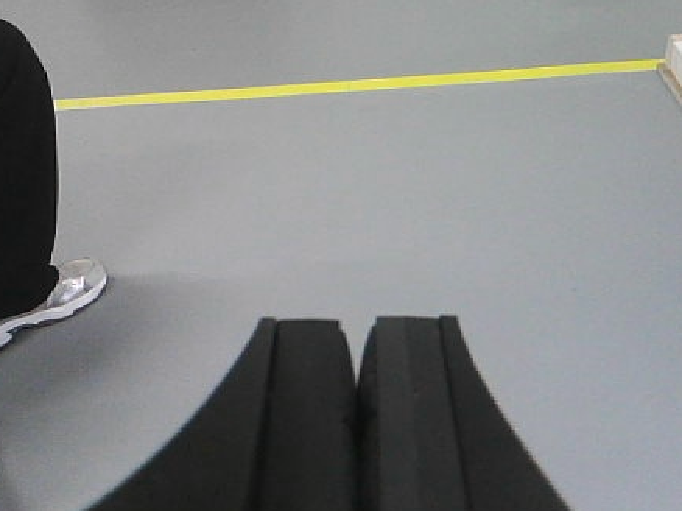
> The surface at x=114, y=52: less than 490 cm from camera?
yes
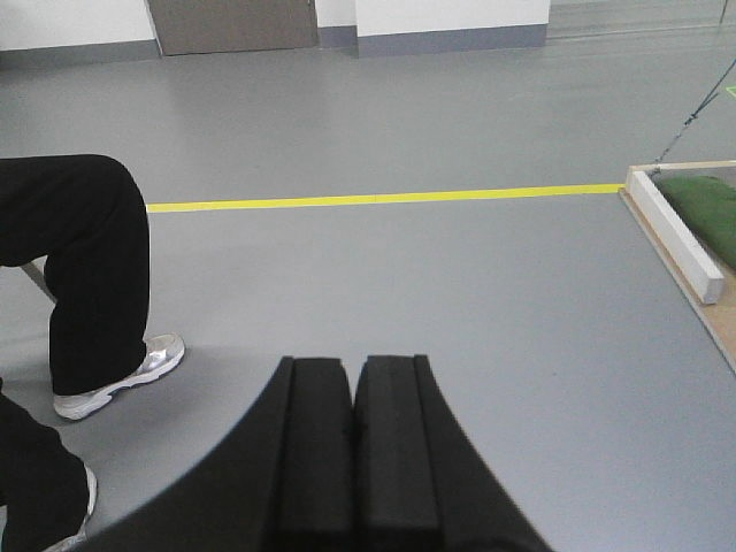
> The surface at x=324, y=73: less than 200 cm from camera?
no
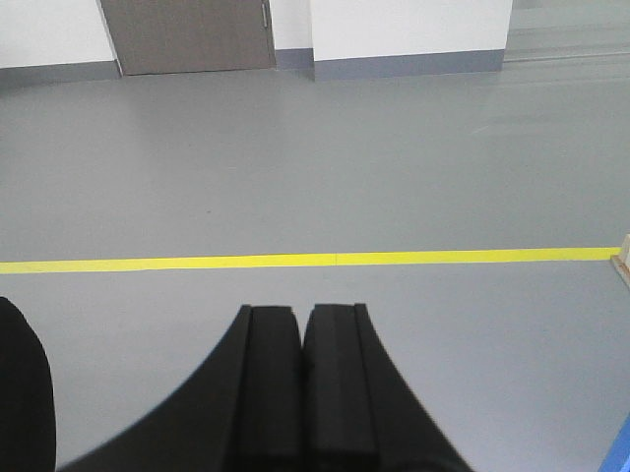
> The surface at x=357, y=171: less than 400 cm from camera?
yes
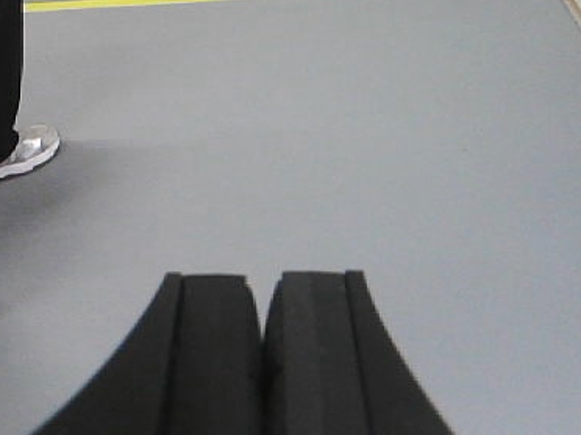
> The surface at x=35, y=353: less than 230 cm from camera?
yes
